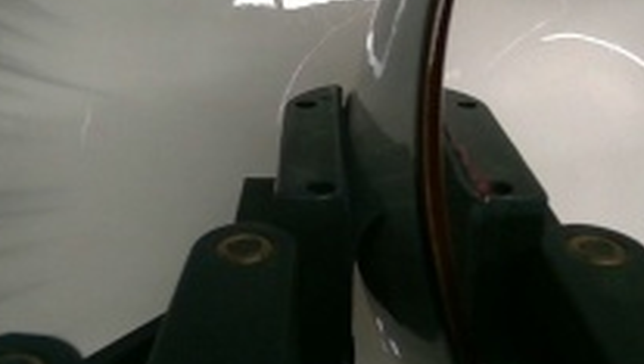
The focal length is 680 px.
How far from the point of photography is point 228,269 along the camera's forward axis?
7.2cm

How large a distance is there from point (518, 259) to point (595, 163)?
11.6cm

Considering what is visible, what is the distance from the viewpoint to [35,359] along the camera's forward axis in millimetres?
63

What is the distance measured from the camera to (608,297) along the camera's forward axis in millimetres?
69

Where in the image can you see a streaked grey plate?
[107, 94]

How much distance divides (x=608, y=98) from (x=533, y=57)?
24 millimetres

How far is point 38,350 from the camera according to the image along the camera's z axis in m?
0.06

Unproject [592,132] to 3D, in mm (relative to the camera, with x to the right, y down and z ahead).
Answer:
(73, -14, 183)

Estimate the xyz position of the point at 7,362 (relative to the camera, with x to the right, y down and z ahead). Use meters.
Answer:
(-0.028, 0.016, 0.062)

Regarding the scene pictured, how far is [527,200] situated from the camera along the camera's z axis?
0.252 feet

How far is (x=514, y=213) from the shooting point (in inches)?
3.03

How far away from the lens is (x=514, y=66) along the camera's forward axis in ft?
0.58

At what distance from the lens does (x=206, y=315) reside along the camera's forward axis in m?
0.07

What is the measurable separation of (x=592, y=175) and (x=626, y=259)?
4.57 inches
